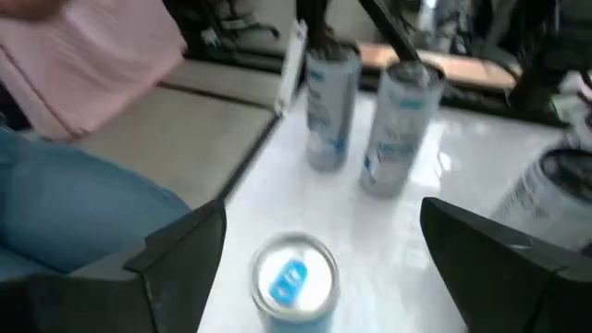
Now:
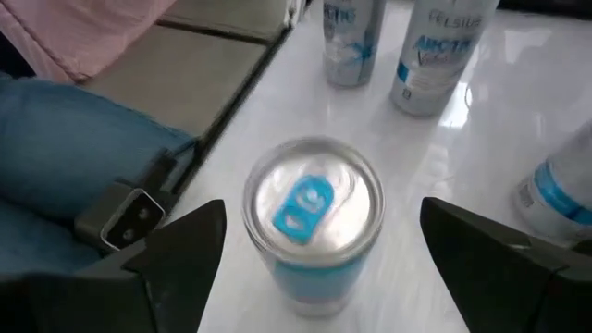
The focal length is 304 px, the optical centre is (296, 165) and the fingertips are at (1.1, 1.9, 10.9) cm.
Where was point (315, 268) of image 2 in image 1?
[297, 323]
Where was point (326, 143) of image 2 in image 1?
[304, 237]
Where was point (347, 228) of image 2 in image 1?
[316, 295]
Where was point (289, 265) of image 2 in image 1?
[279, 321]
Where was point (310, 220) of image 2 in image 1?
[293, 290]
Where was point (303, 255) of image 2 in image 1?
[289, 314]
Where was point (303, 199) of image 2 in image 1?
[289, 277]
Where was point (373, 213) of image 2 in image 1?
[333, 285]
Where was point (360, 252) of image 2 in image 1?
[326, 312]
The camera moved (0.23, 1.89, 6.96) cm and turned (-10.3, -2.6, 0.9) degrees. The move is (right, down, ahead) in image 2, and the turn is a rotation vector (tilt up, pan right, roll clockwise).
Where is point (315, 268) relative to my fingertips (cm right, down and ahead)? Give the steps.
In image 1: (297, 323)
Lens distortion: small, but the shift is too small to rely on once the turn is undone
Depth ≈ 9.6 cm
Right of the camera = (x - centre x) × depth / focal length = (315 - 296) × 9.6 / 304 = 0.6 cm
Down from the camera = (y - centre y) × depth / focal length = (268 - 165) × 9.6 / 304 = 3.3 cm
From the fingertips = (right, down, depth) - fingertips = (0.6, 3.3, 9.6) - (1.1, 1.9, 10.9) = (-0.5, 1.4, -1.3) cm
Would closing now pinch that exact spot? yes
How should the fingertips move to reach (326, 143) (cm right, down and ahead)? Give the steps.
In image 1: (304, 237)
Lens distortion: small
Without the rotation = (304, 237) rotated by (10.3, 2.6, -0.9) degrees = (318, 181)
Disparity in y = 181 - 143 = 38 px
Pixels from centre = 181 - 165 = 16 px
Depth = (focal length × move down - pixels from centre × move ahead) / disparity = (304 × 1.89 - 16 × 6.96) / 38 = (574.56 - 111.36) / 38 = 463.2 / 38 = 12.2 cm
Right of the camera = (x - centre x) × depth / focal length = (326 - 296) × 12.2 / 304 = 1.2 cm
Down from the camera = (y - centre y) × depth / focal length = (143 - 165) × 12.2 / 304 = -0.9 cm
From the fingertips = (right, down, depth) - fingertips = (1.2, -0.9, 12.2) - (1.1, 1.9, 10.9) = (0.1, -2.8, 1.3) cm
Would closing now pinch that exact spot? no
